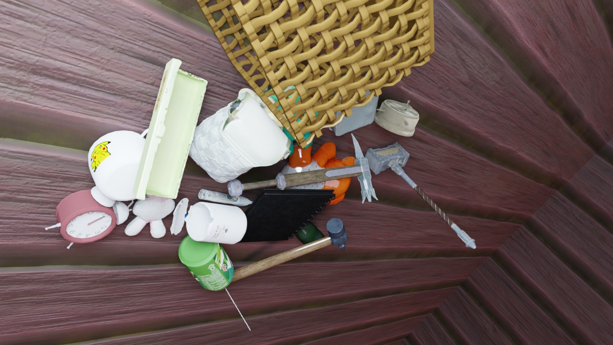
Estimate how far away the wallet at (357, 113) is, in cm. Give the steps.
Opposite edges: (330, 128), (377, 103)
Actual span ≈ 10.5 cm
Apparent span = sqrt((377 - 330)^2 + (128 - 103)^2) = 53 px
Focal length ≈ 440 px
Distance = focal length * actual span / apparent span = 440 * 10.5 / 53 = 87.2 cm
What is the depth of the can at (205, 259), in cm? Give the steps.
Opposite edges: (186, 236), (227, 286)
Actual span ≈ 13.9 cm
Apparent span = sqrt((227 - 186)^2 + (286 - 236)^2) = 65 px
Distance = focal length * actual span / apparent span = 440 * 13.9 / 65 = 94.1 cm
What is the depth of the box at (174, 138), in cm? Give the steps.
Opposite edges: (179, 59), (141, 200)
Actual span ≈ 20.2 cm
Apparent span = sqrt((179 - 141)^2 + (200 - 59)^2) = 146 px
Distance = focal length * actual span / apparent span = 440 * 20.2 / 146 = 60.9 cm
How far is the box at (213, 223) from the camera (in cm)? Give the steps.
Opposite edges: (173, 216), (247, 228)
Actual span ≈ 14.2 cm
Apparent span = sqrt((247 - 173)^2 + (228 - 216)^2) = 75 px
Distance = focal length * actual span / apparent span = 440 * 14.2 / 75 = 83.3 cm
